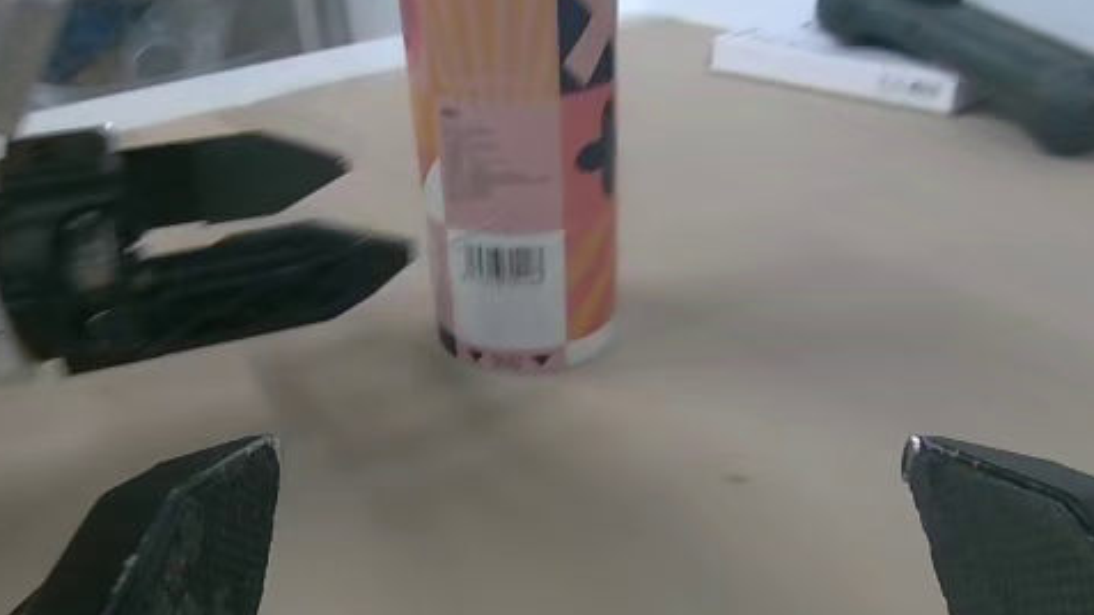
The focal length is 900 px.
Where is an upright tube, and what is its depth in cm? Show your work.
Position in the image: (508, 111)
Edge pixels: (416, 123), (615, 123)
Size in the image = 615 - 416 = 199 px
True size ≈ 6.2 cm
Depth = focal length · true size / size in the image = 900 · 6.2 / 199 = 28.0 cm
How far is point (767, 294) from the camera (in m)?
0.335
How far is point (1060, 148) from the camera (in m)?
0.466
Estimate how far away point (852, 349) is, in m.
0.299
